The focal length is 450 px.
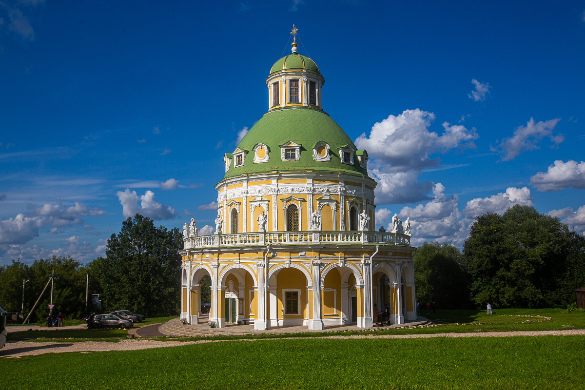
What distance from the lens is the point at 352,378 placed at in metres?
13.2

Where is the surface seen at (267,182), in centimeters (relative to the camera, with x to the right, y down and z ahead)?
(-184, -95, 3306)

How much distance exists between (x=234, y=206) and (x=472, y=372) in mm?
23977

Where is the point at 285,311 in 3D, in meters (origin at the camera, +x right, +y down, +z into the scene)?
(-0.48, 7.86, 30.50)

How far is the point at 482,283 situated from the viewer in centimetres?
4962

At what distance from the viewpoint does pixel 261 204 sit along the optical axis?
3309 cm

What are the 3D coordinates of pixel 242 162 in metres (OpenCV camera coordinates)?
(-3.89, -2.53, 35.16)

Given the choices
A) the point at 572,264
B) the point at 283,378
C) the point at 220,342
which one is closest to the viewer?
the point at 283,378

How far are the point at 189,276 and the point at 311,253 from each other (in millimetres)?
9703

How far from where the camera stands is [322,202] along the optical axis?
1289 inches

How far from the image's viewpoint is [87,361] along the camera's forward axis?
1744 cm

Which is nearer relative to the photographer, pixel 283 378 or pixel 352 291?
pixel 283 378

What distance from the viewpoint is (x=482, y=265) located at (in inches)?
1939

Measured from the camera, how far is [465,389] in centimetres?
1166

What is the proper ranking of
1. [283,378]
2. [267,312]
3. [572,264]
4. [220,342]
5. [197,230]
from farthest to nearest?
[572,264] > [197,230] > [267,312] > [220,342] > [283,378]

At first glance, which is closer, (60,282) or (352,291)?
(352,291)

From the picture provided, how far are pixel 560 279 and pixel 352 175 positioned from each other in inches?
1295

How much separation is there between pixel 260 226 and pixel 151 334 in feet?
35.0

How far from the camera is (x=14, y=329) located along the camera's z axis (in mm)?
37875

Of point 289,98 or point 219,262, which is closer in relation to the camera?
point 219,262

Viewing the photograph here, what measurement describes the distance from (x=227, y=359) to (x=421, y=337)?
9.34 meters

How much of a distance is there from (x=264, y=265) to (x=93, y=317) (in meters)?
16.5

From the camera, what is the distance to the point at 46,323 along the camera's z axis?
39969mm
